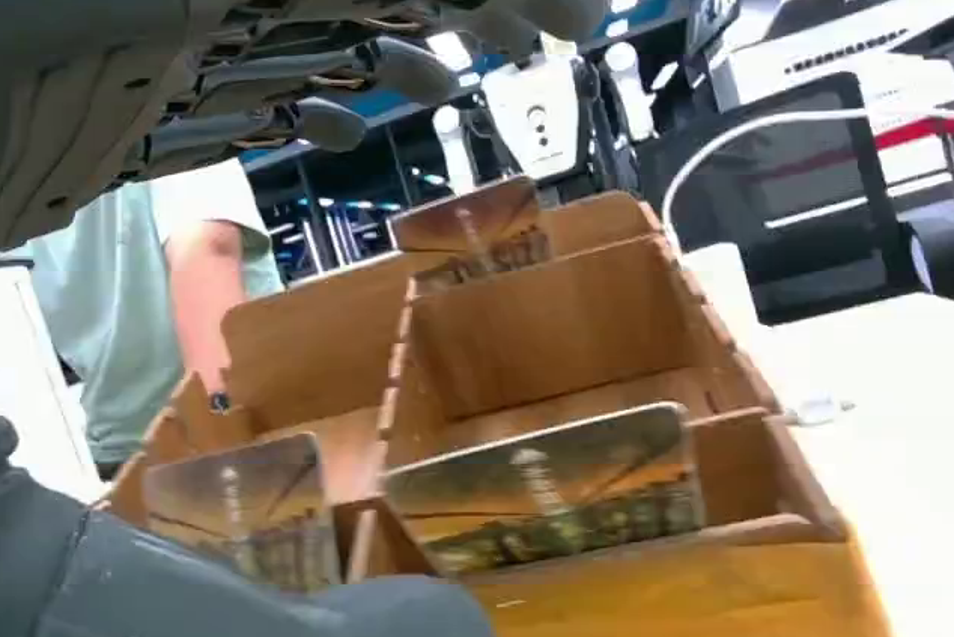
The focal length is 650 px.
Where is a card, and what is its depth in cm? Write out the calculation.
Position in the image: (575, 488)
Edges: (407, 526), (692, 463)
Size in pixels = sqrt((692 - 407)^2 + (526 - 463)^2) = 292 px
Actual size: about 5.3 cm
Distance from the camera = focal length * actual size / size in pixels = 650 * 5.3 / 292 = 11.8 cm
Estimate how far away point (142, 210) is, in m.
0.95
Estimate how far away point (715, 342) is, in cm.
18.1
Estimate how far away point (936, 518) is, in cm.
22.3
